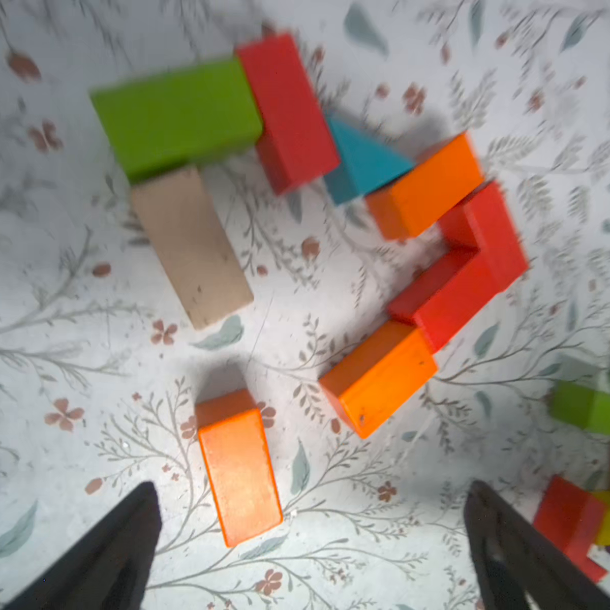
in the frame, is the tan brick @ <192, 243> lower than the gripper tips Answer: No
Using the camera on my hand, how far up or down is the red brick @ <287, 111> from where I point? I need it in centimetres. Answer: Up: 9.1 cm
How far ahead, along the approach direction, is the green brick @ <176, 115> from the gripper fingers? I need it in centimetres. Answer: 9.1 cm
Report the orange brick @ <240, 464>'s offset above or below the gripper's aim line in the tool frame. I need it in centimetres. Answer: Down: 4.7 cm
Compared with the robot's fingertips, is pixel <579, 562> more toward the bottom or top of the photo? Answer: Bottom
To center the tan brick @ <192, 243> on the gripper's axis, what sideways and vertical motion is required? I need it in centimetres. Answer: Left: 4.9 cm / up: 4.4 cm
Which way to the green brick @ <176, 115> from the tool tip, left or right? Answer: Left
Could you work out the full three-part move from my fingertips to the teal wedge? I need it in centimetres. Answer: Right: 2.8 cm / up: 7.2 cm / forward: 12.0 cm
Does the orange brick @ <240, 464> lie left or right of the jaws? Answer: Left
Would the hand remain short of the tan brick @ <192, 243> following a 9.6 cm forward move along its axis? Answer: No
